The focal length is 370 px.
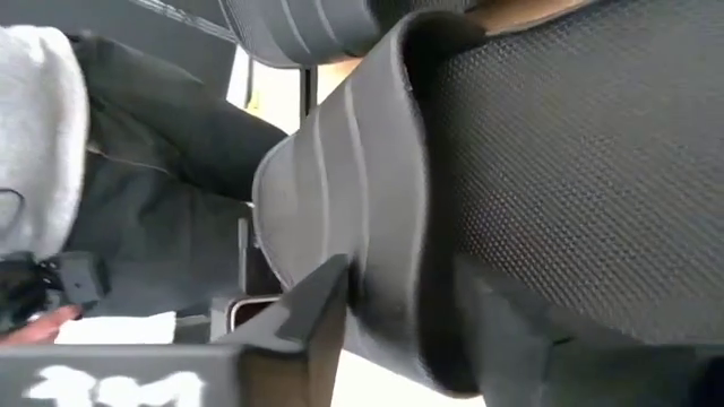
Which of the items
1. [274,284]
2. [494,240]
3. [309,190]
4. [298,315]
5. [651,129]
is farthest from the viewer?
[274,284]

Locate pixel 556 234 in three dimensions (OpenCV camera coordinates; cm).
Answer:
(5.6, 0.9, 10.6)

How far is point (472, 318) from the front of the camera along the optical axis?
0.291ft

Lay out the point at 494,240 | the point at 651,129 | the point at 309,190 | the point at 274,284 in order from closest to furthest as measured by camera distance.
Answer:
the point at 651,129 < the point at 494,240 < the point at 309,190 < the point at 274,284

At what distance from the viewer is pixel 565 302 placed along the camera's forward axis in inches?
4.07

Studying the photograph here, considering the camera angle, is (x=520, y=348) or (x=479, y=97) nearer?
(x=520, y=348)

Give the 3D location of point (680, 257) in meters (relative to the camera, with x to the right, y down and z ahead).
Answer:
(0.077, 0.013, 0.088)

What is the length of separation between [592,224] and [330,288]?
0.244 feet

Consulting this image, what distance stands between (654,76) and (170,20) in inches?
91.19

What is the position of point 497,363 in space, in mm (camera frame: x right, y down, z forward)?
(28, 33, 77)

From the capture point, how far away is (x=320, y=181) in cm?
13.8

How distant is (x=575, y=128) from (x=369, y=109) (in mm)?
59

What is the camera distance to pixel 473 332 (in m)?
0.088

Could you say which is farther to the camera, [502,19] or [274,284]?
[274,284]

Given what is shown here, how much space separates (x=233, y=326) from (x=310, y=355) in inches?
5.23

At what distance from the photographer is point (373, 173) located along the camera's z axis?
106mm

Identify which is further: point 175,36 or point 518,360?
point 175,36

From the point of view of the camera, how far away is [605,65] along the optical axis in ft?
0.325

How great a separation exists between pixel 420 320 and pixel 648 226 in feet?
0.206

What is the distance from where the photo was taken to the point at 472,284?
8.8cm

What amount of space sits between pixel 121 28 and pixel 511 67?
7.263 feet

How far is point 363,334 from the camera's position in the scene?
3.99 inches

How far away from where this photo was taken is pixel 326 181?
0.434ft
